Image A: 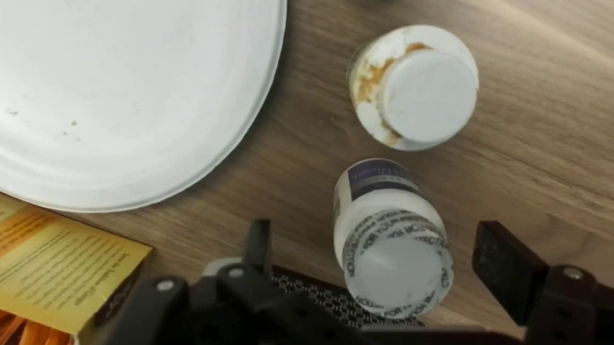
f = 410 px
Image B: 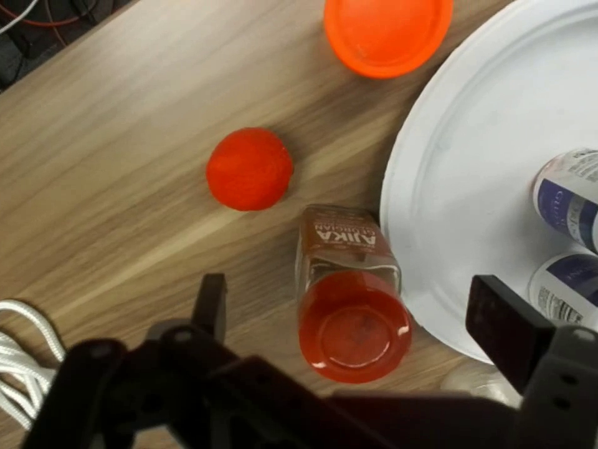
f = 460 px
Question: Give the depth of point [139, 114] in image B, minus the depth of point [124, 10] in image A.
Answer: 4.6 centimetres

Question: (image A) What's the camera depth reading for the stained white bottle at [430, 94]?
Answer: ~11.8 centimetres

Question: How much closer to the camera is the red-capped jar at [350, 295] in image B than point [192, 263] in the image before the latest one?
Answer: 7.4 centimetres

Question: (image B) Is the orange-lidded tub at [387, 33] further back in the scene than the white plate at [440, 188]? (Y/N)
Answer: N

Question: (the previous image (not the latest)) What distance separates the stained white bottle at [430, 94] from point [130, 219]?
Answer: ~19.4 centimetres

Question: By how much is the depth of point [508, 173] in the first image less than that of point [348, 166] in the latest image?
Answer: 4.5 centimetres

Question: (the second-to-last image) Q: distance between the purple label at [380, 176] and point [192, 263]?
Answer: ~13.2 centimetres

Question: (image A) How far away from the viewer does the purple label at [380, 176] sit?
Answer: ~18.5 centimetres

